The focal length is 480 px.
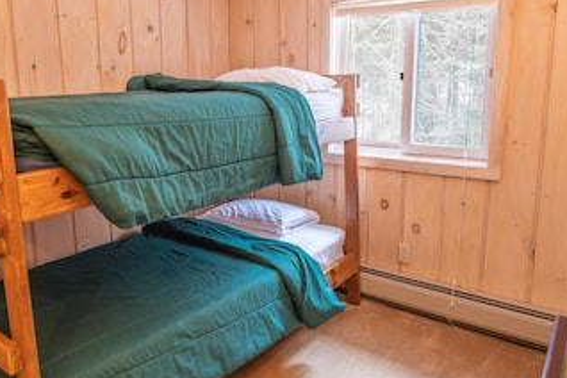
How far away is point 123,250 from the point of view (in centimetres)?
233

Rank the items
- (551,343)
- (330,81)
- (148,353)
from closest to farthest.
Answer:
(551,343) → (148,353) → (330,81)

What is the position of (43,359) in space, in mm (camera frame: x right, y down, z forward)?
(-724, 508, 1446)

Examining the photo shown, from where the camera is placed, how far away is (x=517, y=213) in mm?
2365

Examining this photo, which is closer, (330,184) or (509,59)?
(509,59)

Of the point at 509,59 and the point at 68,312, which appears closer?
the point at 68,312

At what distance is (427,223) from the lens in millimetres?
2627

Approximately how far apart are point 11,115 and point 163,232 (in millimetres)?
1439

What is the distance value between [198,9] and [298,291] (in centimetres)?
181

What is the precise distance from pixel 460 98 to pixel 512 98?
26 cm

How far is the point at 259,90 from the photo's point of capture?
6.26 feet

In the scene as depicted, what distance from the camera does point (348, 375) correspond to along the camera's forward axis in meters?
2.15

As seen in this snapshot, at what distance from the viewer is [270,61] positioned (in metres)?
3.02

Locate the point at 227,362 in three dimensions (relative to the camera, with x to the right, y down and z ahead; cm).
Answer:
(-21, 64, 182)

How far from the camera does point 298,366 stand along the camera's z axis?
2.20 meters

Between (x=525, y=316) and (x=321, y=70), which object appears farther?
(x=321, y=70)

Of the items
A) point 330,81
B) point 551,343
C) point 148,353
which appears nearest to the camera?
point 551,343

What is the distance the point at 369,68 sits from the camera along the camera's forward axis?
9.06 feet

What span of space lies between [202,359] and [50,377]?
52 centimetres

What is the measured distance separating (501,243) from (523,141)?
0.50 metres

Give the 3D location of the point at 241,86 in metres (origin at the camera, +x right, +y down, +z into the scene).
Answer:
(-0.17, -0.41, 1.89)

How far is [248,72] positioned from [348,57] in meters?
0.70

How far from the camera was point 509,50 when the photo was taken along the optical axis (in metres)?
2.24
